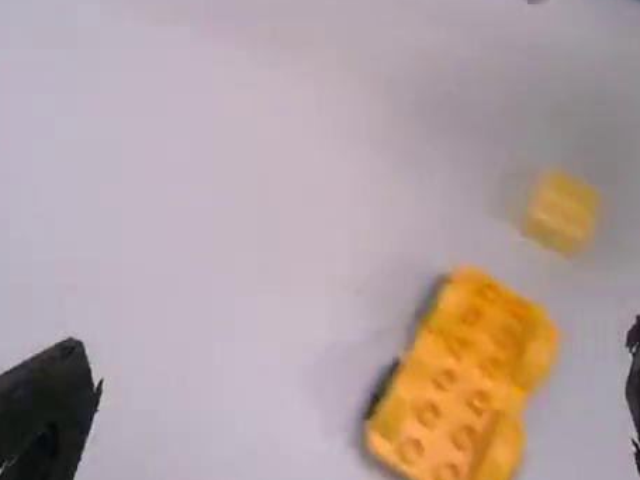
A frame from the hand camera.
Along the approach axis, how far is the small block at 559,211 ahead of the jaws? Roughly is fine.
Approximately 0.19 meters

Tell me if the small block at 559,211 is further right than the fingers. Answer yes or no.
Yes

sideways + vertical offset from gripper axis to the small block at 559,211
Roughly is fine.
Right: 0.11 meters, down: 0.08 meters

